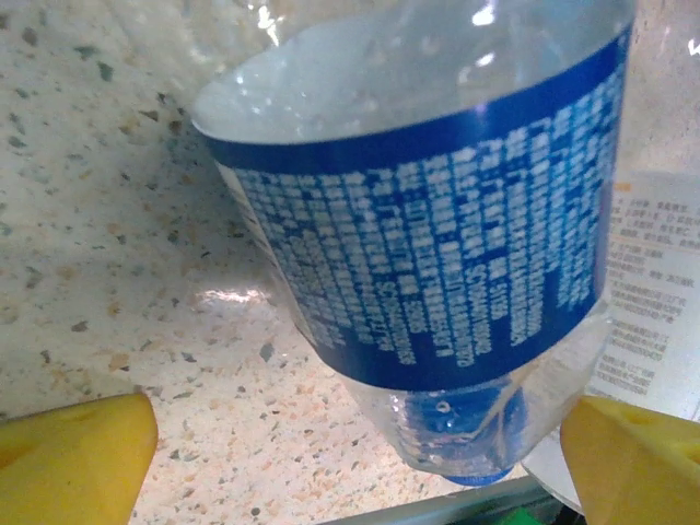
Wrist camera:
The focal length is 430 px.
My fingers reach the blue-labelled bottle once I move 0.2 inches right, 2.5 inches up and 1.0 inches back.
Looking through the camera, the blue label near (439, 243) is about 1.9 inches away.
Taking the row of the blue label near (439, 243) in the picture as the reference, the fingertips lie below it.
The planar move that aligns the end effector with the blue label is 0.4 inches right and 2.1 inches up.
